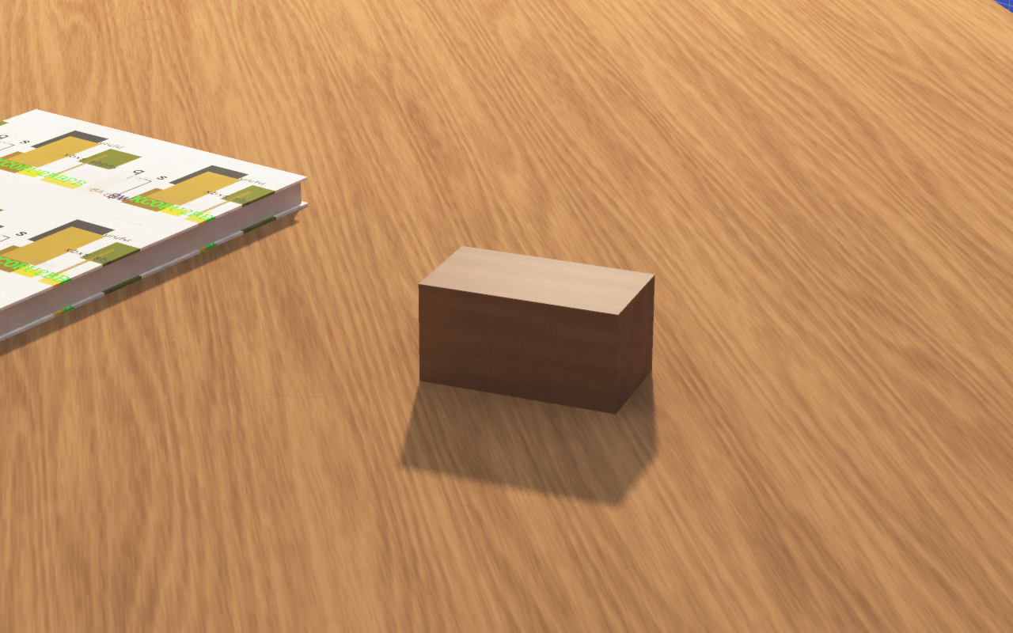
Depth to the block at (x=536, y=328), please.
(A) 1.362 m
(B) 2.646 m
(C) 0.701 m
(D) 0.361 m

C

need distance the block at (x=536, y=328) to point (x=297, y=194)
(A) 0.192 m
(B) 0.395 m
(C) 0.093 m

A

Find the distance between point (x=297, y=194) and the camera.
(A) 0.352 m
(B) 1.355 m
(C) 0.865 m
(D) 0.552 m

C

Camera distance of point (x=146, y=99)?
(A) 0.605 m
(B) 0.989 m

B

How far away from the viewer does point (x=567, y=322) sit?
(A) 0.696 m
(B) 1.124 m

A

